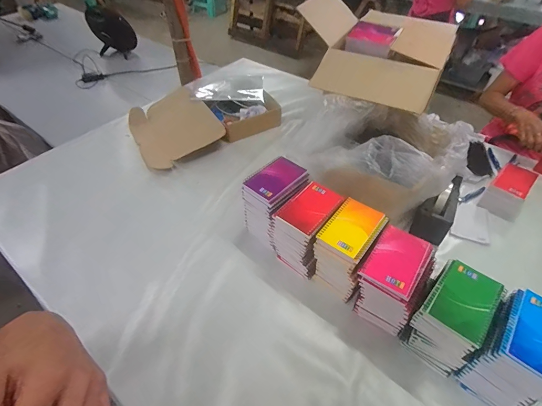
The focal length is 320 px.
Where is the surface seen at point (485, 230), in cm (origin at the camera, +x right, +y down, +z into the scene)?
(55.8, 7.2, 82.8)

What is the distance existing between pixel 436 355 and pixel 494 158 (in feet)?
2.628

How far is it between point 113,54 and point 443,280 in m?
2.237

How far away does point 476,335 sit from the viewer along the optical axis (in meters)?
0.481

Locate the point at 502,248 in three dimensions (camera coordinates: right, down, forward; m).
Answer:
(0.576, 0.113, 0.788)

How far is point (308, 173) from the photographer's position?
732mm

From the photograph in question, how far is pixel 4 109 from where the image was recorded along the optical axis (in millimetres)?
1603

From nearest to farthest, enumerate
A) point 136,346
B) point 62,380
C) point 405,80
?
point 62,380, point 136,346, point 405,80

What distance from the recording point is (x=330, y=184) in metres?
0.716

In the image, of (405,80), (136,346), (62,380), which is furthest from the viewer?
(405,80)

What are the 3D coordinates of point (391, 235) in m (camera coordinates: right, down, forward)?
(0.231, 0.063, 0.611)

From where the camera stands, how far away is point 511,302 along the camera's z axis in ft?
1.727

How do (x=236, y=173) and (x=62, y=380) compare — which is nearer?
(x=62, y=380)

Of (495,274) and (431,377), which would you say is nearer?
(431,377)

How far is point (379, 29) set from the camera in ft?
3.379

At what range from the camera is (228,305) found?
0.696 m

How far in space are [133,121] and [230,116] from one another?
14.34 inches

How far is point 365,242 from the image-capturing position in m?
0.601

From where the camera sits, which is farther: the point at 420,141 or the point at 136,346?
the point at 420,141

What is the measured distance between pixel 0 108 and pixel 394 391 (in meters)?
2.010

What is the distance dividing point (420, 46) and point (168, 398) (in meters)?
1.077

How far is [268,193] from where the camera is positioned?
0.682m

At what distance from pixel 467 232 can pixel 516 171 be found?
0.239 meters
